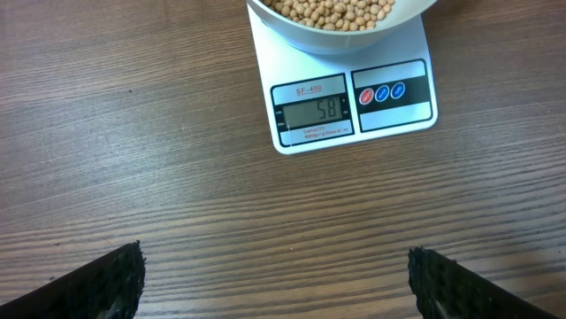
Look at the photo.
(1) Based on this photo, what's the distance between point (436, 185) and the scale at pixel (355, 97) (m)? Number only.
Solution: 0.115
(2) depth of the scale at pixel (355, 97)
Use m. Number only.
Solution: 0.257
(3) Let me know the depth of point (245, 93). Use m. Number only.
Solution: 0.278
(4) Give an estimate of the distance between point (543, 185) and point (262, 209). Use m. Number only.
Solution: 0.270
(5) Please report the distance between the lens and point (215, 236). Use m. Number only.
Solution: 0.273
